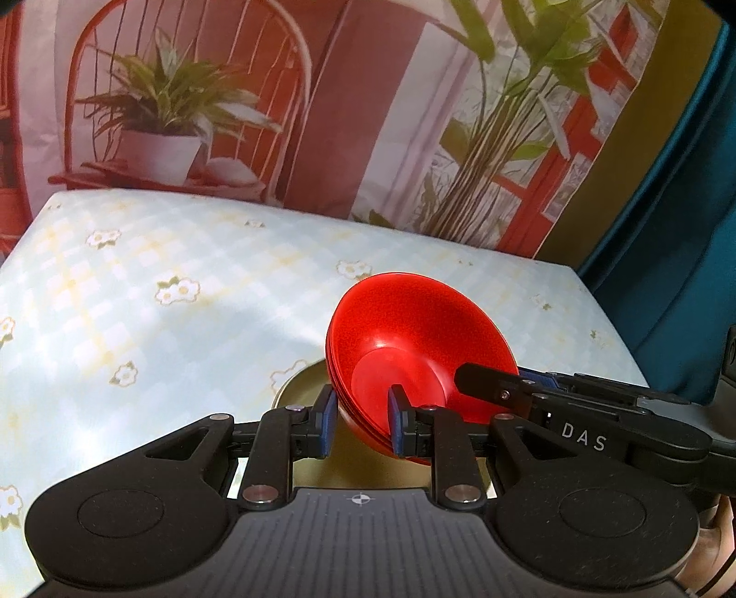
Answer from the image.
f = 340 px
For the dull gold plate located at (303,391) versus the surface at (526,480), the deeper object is the dull gold plate located at (303,391).
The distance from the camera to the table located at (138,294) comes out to 28.5cm.
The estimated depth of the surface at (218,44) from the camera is 33.1cm.
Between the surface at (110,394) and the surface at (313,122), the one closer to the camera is the surface at (110,394).
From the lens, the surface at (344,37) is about 35.1cm away.
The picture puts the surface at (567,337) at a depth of 46.4cm.
